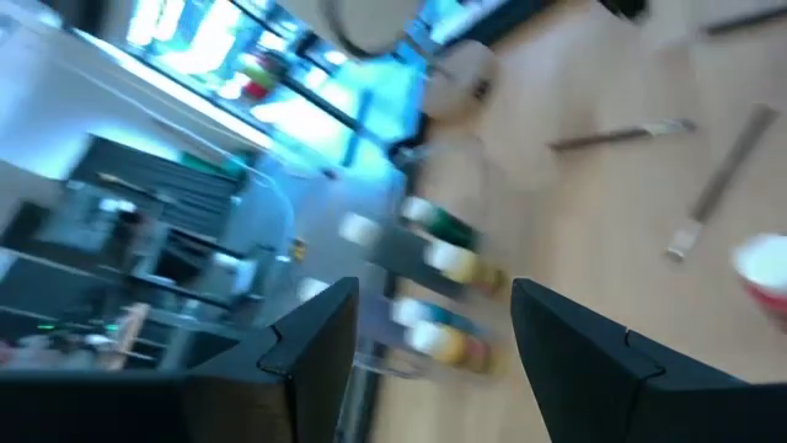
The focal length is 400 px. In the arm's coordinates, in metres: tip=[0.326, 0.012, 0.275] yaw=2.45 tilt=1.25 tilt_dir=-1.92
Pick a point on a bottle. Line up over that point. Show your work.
Bottle: at (435, 220)
Where the gripper would land: below the image
Offset right in the image: about -0.141 m
Offset up in the image: about 0.248 m
Image right, in the arm's axes = (cos(yaw), sin(yaw)) = (cos(2.45), sin(2.45)) = (-0.770, 0.638)
Image up, in the arm's axes = (-sin(yaw), cos(yaw)) = (-0.638, -0.770)
Move = offset right * image right + offset up * image up = -0.141 * (-0.770, 0.638) + 0.248 * (-0.638, -0.770) = (-0.050, -0.281) m
New position = tip + move = (0.326, 0.012) + (-0.050, -0.281) = (0.276, -0.269) m
Length of the move = sqrt((-0.050)^2 + (-0.281)^2) = 0.285 m
Lined up to begin with (within 0.02 m)? 0.285 >= 0.02, so no
